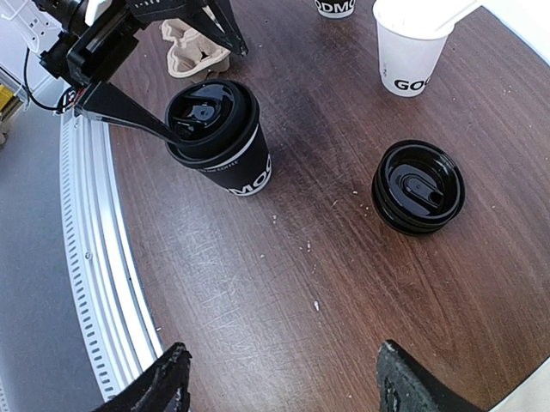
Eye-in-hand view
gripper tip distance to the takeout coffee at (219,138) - 17 centimetres
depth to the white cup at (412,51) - 25 centimetres
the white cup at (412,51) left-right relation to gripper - right
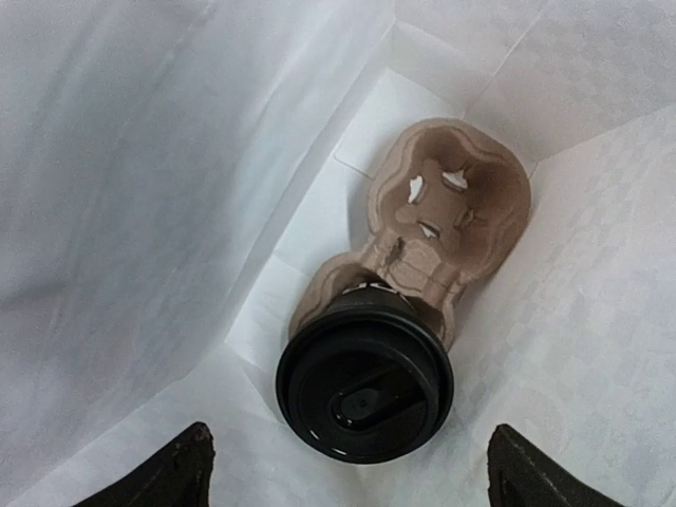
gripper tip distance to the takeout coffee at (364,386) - 8 centimetres
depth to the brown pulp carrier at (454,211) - 26 centimetres
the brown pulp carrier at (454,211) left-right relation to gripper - right
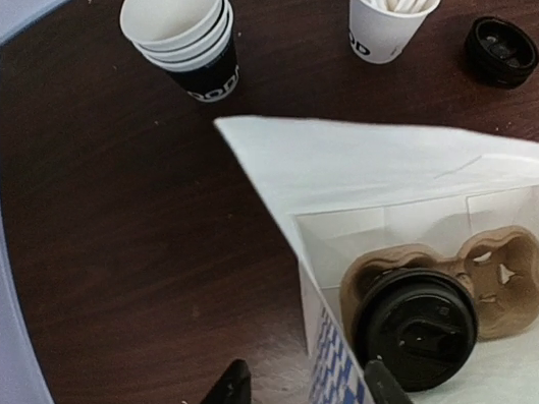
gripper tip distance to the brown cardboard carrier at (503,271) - 32 centimetres
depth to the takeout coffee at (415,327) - 20 centimetres
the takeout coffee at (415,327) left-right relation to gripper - right
